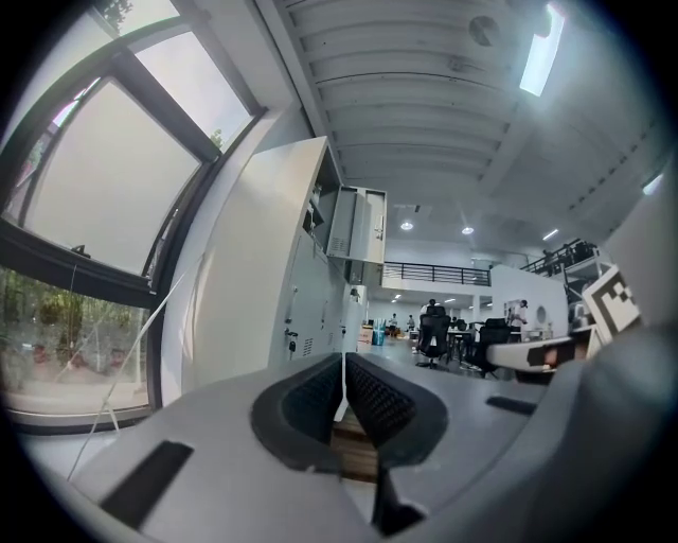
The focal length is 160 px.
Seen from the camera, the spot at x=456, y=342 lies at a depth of 299.6 centimetres.
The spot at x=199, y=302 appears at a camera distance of 45.4 centimetres.
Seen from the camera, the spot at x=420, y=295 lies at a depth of 520.2 centimetres.
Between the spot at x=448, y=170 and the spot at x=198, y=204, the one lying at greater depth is the spot at x=448, y=170.
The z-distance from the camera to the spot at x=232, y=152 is 75.3 centimetres.
